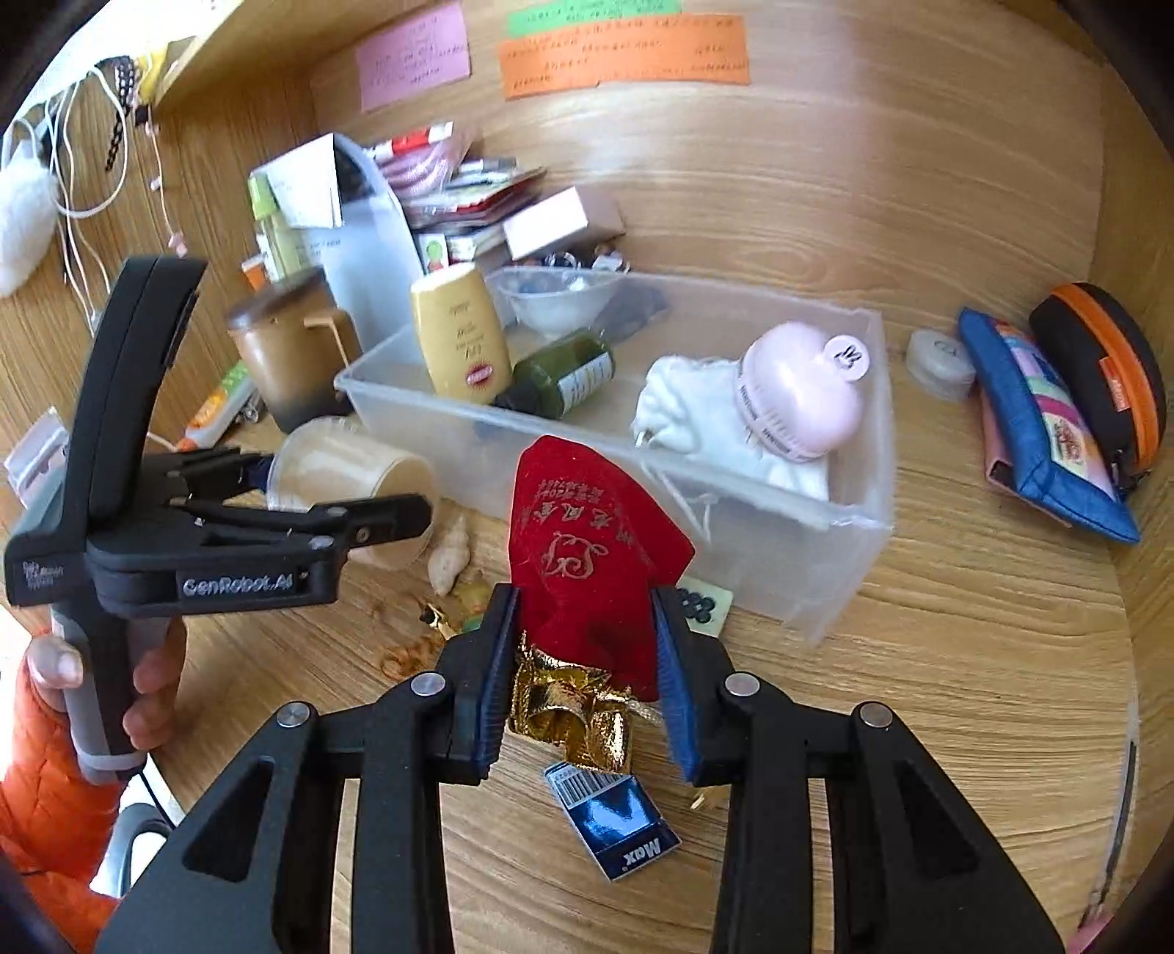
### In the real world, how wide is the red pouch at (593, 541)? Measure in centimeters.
Best guess: 4.3 cm.

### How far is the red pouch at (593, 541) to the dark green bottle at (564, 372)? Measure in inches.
approx 6.3 in

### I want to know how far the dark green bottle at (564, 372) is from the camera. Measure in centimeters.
The camera is 25.0 cm from the dark green bottle at (564, 372).

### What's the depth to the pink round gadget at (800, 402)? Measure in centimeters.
Its depth is about 16.7 cm.

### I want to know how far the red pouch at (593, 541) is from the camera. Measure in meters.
About 0.110 m from the camera.

